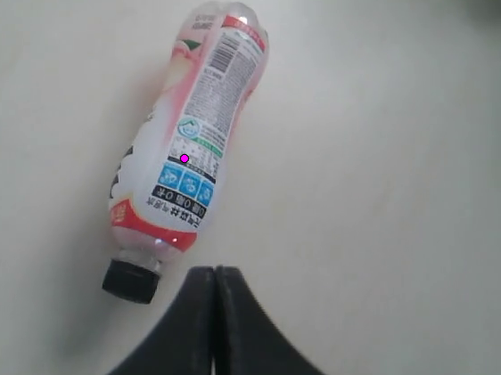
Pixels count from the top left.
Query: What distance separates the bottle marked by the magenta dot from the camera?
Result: Approximately 25 cm.
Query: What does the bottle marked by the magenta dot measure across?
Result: Approximately 6 cm.
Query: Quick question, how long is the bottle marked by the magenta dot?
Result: Approximately 20 cm.
